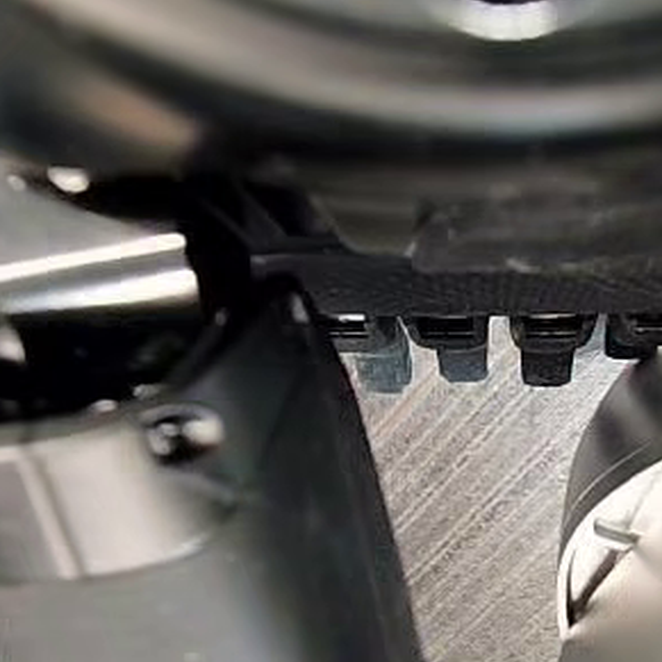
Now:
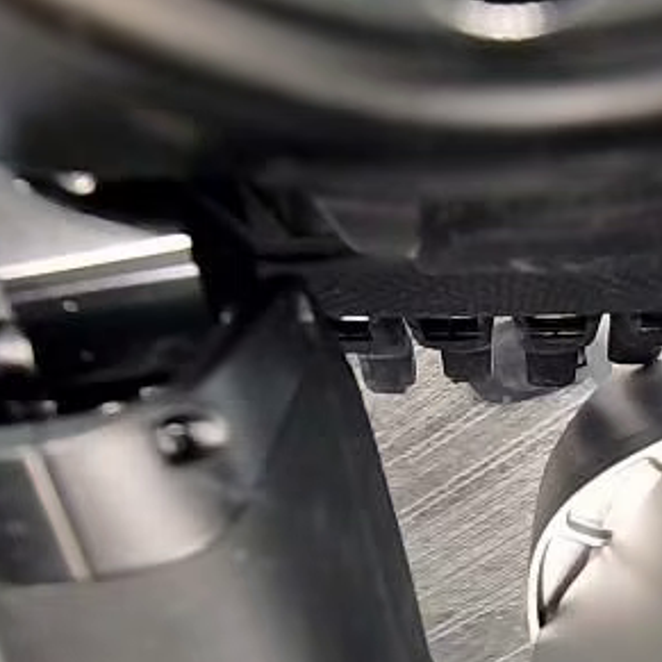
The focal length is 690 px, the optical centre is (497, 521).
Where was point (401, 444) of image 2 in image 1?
hidden
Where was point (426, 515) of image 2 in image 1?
hidden
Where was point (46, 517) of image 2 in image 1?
moved
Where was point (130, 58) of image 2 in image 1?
on the gripper
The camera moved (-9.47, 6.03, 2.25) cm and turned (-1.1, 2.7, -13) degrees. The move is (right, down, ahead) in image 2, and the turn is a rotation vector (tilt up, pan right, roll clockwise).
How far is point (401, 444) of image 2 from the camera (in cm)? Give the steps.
In image 1: hidden, so can't triangulate
Depth ≈ 65.6 cm
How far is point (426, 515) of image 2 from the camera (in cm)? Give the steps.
In image 1: hidden, so can't triangulate
Depth ≈ 67.2 cm
